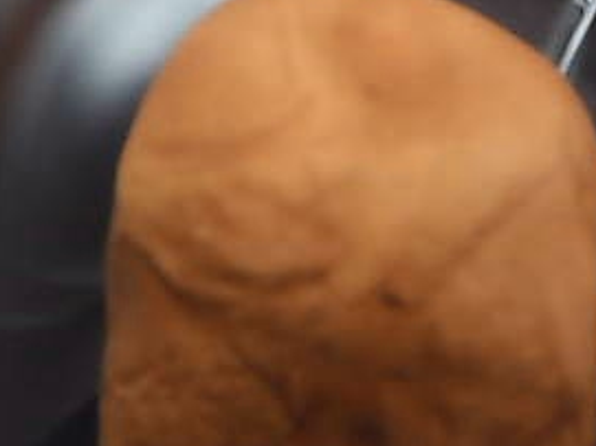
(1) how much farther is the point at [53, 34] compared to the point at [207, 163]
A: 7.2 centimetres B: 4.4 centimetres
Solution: A
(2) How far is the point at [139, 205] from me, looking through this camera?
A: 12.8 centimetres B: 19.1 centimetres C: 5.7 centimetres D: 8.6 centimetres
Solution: D
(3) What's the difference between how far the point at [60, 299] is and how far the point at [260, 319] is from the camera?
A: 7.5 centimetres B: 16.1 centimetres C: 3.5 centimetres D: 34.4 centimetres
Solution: A
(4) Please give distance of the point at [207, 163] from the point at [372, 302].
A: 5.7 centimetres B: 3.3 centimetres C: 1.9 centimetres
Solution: C
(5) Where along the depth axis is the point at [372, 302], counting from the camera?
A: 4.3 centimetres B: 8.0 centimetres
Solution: B
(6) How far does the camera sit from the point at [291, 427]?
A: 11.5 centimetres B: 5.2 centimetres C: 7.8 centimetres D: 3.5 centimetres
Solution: C
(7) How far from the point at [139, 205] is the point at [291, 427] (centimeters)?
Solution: 2.3 centimetres.
